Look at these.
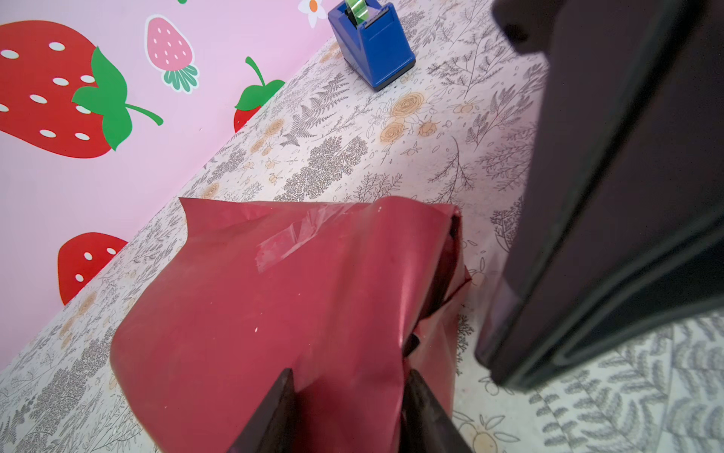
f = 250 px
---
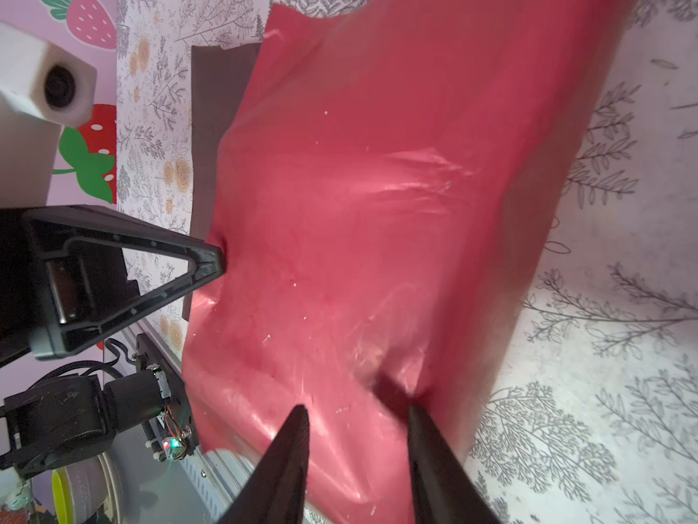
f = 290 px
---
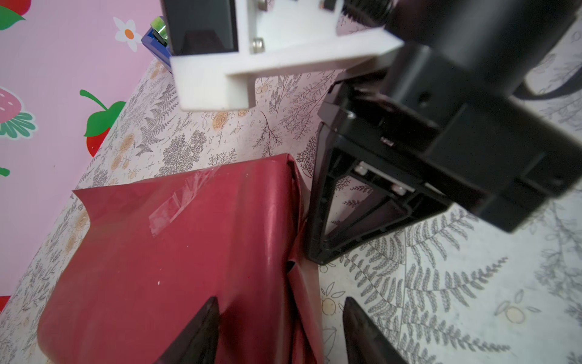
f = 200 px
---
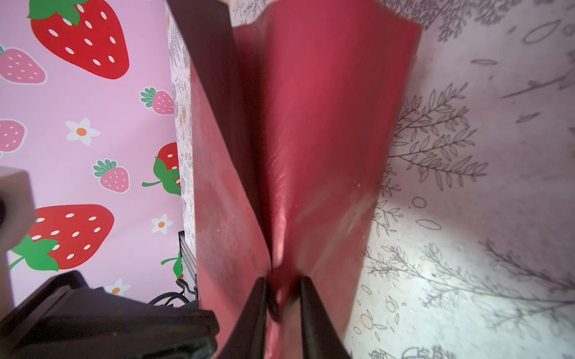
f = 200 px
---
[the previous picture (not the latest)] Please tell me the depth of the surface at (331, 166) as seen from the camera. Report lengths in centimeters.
Approximately 9.3 cm
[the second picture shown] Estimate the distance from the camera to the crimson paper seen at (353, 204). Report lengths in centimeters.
Approximately 10.3 cm
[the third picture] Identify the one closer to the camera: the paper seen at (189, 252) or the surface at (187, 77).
The surface at (187, 77)
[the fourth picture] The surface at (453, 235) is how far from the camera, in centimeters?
Approximately 9.9 cm
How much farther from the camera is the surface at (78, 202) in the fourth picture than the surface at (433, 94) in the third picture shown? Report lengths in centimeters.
47.8 cm
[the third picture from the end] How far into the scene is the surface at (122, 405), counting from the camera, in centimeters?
Approximately 38.3 cm
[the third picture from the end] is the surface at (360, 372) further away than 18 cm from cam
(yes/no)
No
